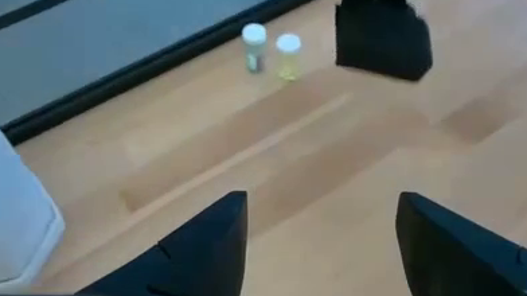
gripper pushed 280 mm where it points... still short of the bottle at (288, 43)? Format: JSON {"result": true}
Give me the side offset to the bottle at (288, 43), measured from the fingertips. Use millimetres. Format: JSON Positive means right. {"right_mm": -5}
